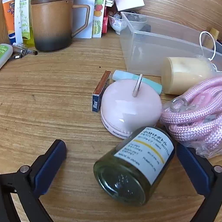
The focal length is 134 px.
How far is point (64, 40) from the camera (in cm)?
22.8
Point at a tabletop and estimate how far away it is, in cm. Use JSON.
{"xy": [34, 114], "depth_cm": 13.2}
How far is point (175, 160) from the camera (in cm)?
12.3
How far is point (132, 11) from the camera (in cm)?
29.7
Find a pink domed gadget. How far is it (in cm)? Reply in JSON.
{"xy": [129, 103], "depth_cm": 11.5}
